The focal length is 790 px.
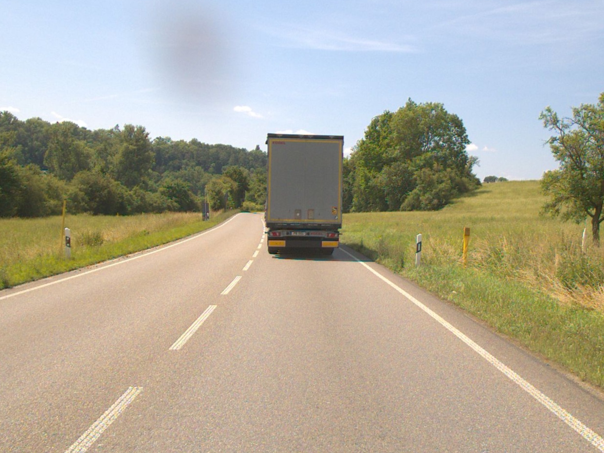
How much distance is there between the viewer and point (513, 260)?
17.4 meters

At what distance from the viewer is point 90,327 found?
1029 cm

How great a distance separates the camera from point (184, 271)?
19576 millimetres

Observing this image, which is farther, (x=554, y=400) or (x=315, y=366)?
(x=315, y=366)

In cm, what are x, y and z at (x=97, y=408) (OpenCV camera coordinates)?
(-158, 134, 618)

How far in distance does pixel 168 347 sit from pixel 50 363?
1.42 m

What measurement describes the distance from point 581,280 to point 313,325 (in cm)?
473

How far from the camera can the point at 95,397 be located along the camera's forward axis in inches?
258

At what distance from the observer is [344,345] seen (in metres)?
9.17

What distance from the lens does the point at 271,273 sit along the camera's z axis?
19593mm

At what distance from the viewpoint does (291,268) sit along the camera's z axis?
21412mm

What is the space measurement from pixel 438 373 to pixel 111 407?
313 cm

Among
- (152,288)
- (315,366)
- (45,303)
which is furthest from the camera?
(152,288)

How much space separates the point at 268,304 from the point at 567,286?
5.00 metres

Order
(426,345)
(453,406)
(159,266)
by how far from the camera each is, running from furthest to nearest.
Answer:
(159,266), (426,345), (453,406)

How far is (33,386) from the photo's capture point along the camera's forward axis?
6.99 metres

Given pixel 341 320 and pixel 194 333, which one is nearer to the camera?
pixel 194 333

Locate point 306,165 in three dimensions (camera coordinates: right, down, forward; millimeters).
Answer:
(145, -1888, 25571)

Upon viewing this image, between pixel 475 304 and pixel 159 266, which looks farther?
pixel 159 266

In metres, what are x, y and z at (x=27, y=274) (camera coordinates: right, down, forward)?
(-5.64, 0.94, 16.48)

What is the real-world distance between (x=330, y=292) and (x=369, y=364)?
7.30m

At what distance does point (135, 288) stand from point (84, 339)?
6.19 meters

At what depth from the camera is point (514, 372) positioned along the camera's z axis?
7.66 m
